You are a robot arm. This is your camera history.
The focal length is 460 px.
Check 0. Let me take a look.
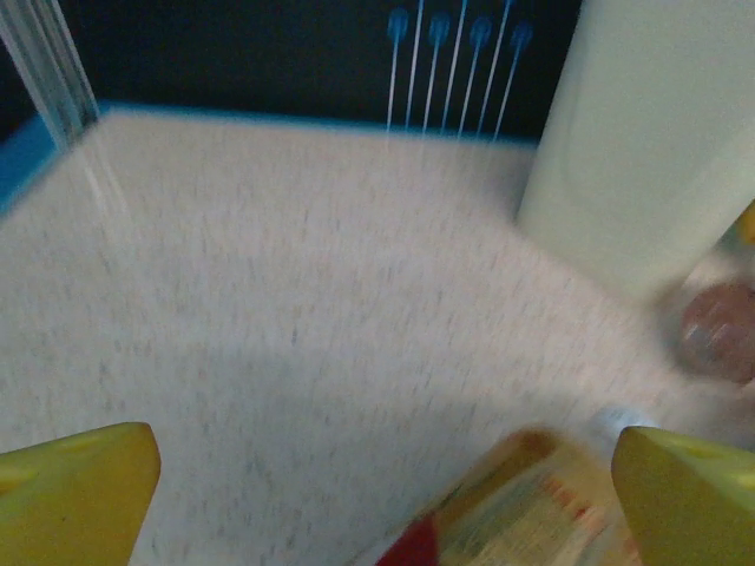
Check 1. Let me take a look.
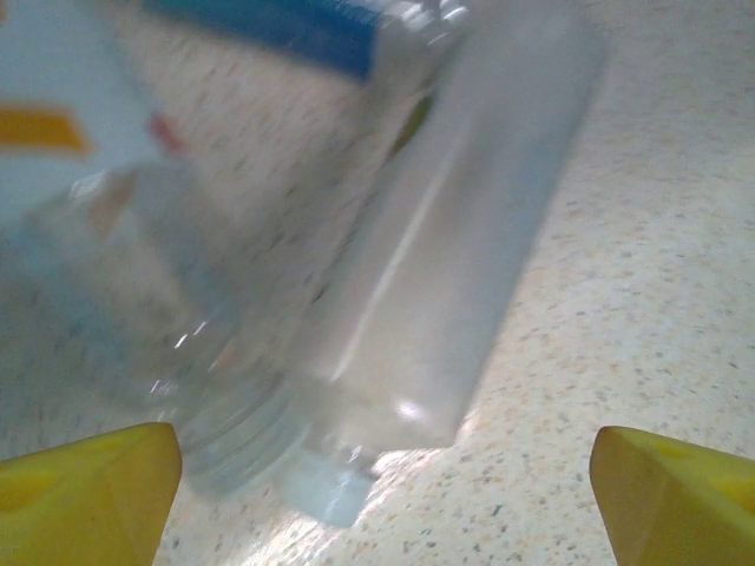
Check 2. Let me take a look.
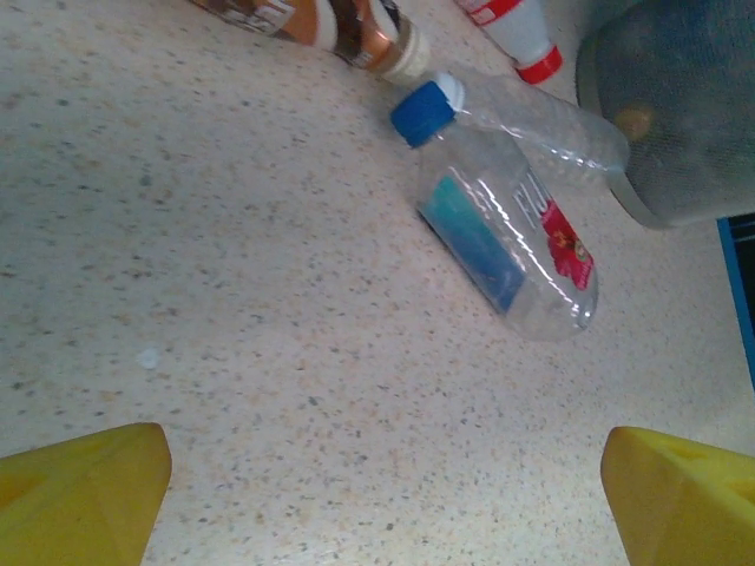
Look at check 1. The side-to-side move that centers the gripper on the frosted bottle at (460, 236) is 2.4 cm right.
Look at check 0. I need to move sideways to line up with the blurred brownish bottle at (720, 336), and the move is 18.0 cm right.
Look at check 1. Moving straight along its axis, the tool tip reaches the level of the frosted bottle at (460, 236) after 7.0 cm.
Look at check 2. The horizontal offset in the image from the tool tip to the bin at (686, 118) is 22.8 cm right.
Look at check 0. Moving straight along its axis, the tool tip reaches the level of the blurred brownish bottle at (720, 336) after 14.0 cm.
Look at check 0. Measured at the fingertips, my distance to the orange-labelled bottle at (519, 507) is 8.1 cm.
